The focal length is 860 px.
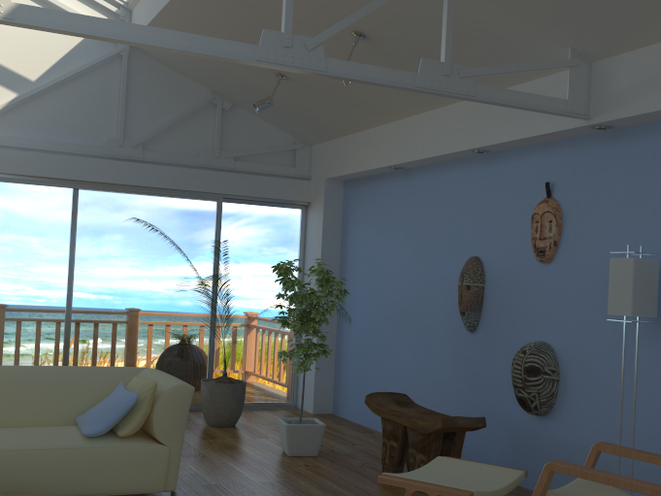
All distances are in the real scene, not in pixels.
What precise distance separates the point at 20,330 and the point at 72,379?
2.42 m

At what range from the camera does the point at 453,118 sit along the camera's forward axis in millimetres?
6100

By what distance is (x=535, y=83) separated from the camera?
17.3 feet

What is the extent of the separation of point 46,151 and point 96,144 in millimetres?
429

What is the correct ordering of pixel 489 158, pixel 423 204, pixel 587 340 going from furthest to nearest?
pixel 423 204
pixel 489 158
pixel 587 340

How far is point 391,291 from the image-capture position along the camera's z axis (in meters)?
7.18

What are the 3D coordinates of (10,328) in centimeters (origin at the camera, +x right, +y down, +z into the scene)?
(-268, 68, 726)

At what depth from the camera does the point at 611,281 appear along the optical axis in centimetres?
449

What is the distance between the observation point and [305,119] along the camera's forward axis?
7.74m

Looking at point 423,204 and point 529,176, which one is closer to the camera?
point 529,176

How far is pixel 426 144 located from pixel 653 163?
211 centimetres

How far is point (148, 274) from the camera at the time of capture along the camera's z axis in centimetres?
775

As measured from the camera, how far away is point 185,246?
25.9ft

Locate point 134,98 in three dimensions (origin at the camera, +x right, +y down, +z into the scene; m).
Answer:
(-1.75, -1.33, 7.75)

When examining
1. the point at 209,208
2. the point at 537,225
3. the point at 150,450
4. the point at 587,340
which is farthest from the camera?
the point at 209,208

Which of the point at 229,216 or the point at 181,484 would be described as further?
the point at 229,216

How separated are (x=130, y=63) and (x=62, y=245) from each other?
5.65 feet

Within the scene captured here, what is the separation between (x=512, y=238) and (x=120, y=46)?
158 inches

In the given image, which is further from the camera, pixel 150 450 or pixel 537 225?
pixel 537 225

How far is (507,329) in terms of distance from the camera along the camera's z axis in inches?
224

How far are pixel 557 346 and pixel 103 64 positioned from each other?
471cm

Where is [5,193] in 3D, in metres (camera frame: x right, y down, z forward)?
(-2.72, -0.45, 7.27)

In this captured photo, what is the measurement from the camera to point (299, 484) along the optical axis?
5231mm
